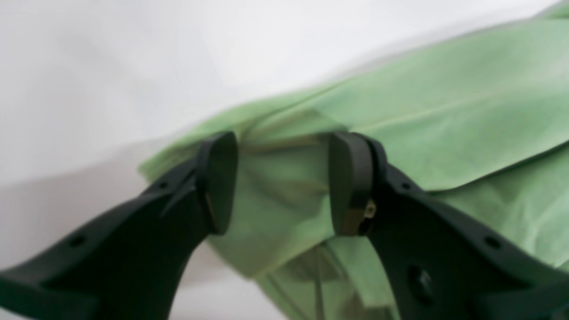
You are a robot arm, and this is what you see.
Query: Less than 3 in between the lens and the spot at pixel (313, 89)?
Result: Nope.
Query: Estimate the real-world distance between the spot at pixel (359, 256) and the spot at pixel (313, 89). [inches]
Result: Around 3.4 in.
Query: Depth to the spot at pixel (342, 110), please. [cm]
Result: Around 11.2 cm.
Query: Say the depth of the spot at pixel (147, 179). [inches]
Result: Around 4.9 in.
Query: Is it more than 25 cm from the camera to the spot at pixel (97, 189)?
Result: Nope.
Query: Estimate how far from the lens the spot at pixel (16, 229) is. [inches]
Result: Around 5.2 in.
